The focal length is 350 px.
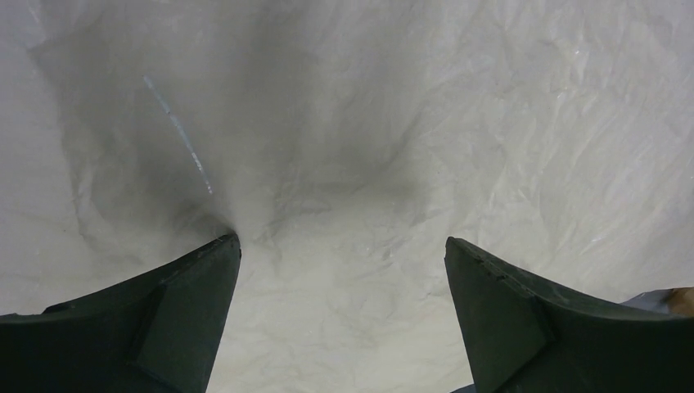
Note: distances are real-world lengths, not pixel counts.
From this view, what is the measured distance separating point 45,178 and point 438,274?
19.7 cm

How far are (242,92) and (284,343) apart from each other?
0.145m

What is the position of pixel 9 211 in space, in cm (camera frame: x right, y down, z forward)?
(-11.0, 0.5, 11.4)

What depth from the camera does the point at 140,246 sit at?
137 millimetres

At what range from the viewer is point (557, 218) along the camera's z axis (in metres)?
0.239

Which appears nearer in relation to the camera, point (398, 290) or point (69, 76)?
point (69, 76)

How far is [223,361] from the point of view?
19.1cm

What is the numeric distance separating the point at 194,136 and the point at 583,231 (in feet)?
0.896

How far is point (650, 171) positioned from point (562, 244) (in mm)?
79

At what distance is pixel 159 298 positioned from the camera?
8.5 cm

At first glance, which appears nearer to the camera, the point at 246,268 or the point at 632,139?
the point at 246,268

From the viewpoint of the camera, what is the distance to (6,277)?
0.124 metres

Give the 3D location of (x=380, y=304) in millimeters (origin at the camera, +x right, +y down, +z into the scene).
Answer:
(21, 66, 217)

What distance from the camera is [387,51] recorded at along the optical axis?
0.434ft

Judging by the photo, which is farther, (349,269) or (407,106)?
(349,269)

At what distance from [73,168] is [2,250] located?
0.040m

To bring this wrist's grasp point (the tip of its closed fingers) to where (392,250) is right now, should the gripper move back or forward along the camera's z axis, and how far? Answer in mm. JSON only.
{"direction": "forward", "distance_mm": 44}

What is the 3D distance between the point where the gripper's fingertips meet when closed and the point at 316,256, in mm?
30

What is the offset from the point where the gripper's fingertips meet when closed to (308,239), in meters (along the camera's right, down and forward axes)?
(-0.015, 0.002, 0.018)

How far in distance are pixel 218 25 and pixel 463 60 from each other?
96 mm

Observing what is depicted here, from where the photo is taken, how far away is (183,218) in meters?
0.137

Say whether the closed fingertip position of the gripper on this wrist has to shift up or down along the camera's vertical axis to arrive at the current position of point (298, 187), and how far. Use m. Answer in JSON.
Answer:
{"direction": "up", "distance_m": 0.023}

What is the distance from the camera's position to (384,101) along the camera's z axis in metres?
0.143

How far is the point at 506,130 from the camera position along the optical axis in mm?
177

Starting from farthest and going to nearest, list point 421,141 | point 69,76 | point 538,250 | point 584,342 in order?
point 538,250
point 421,141
point 69,76
point 584,342

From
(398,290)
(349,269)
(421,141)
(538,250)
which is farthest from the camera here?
(538,250)

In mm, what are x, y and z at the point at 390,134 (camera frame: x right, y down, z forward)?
(19, -27, 153)
